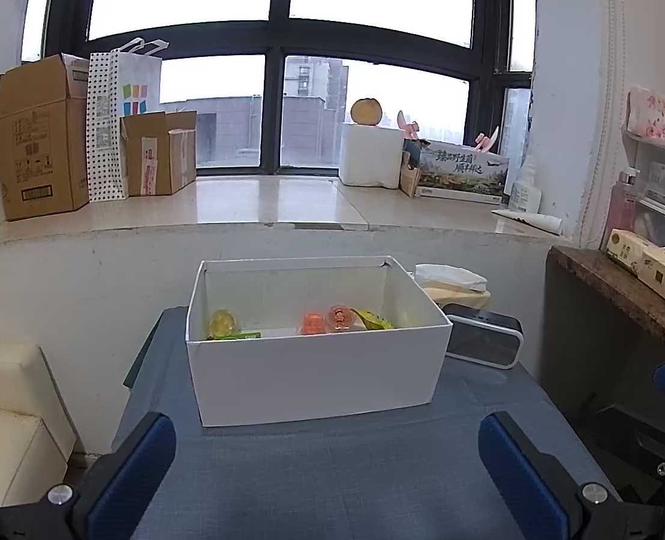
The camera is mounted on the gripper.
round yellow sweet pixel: [223, 323]
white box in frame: Yes
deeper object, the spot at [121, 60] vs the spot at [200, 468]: The spot at [121, 60]
